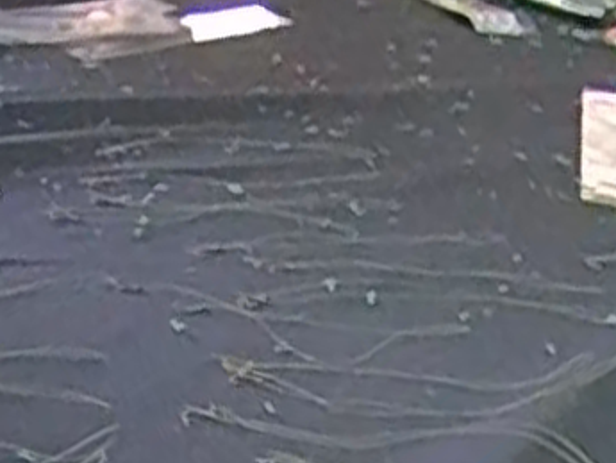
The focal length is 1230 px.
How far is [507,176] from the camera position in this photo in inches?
28.54

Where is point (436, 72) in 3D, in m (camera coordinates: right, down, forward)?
(0.085, -0.107, 0.875)

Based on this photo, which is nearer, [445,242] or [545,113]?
[445,242]

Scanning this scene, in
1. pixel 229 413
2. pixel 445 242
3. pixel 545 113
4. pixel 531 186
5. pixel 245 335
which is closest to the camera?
pixel 229 413

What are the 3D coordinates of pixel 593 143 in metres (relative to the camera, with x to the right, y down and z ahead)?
(0.170, -0.051, 0.789)

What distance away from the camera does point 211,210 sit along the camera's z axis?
0.630 metres

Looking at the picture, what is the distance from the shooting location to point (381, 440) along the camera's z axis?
0.469 metres

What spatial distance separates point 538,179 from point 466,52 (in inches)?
8.99

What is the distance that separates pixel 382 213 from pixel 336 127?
116mm

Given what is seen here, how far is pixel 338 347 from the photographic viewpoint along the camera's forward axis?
1.734 feet

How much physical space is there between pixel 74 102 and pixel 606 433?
38.1 cm

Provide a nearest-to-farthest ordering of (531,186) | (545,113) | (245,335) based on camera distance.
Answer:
(245,335) → (531,186) → (545,113)

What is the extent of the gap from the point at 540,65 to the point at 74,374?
536 millimetres

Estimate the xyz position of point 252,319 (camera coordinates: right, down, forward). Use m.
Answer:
(-0.024, 0.038, 0.542)

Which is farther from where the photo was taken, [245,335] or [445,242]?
[445,242]

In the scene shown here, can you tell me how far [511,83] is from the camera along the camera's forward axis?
88.0cm

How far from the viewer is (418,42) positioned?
36.52 inches

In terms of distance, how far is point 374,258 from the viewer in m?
0.610

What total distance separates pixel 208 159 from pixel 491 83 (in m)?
0.268

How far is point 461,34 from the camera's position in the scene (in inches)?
38.13

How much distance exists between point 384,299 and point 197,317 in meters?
0.091

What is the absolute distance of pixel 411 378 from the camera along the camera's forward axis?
514 mm

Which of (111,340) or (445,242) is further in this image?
(445,242)
